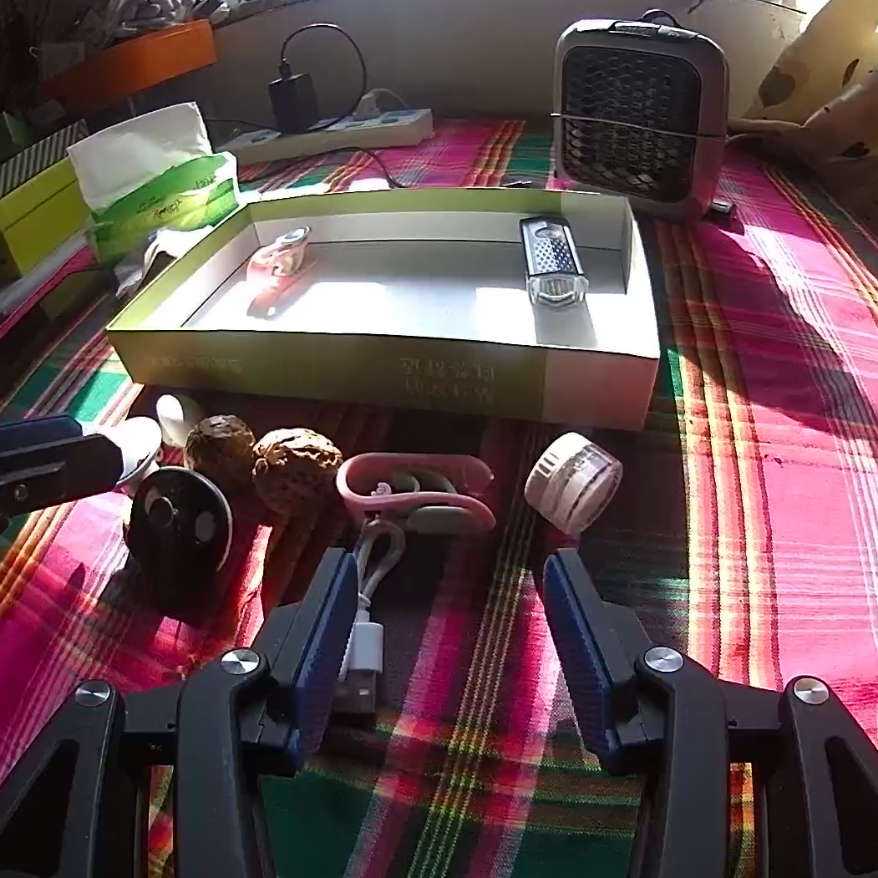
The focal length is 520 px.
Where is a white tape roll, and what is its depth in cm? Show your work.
Location: (573, 491)
Opposite edges: (545, 519), (599, 446)
Size in the image = √((599 - 545)² + (519 - 446)²) = 91 px
Real size ≈ 2.7 cm
Distance from the camera = focal length × real size / size in the image = 520 × 2.7 / 91 = 15.4 cm
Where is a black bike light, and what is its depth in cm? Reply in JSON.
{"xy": [550, 266], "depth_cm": 22.2}
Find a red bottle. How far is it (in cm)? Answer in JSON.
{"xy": [279, 266], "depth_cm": 27.0}
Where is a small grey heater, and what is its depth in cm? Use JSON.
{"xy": [638, 115], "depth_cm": 26.0}
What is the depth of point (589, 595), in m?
0.097
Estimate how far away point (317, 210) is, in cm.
29.7
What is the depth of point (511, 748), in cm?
11.5
